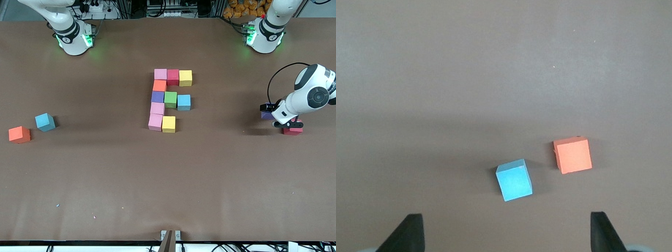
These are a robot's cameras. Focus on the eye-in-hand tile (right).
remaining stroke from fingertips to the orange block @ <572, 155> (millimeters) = 388
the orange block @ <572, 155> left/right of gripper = right
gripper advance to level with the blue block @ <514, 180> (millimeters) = 388
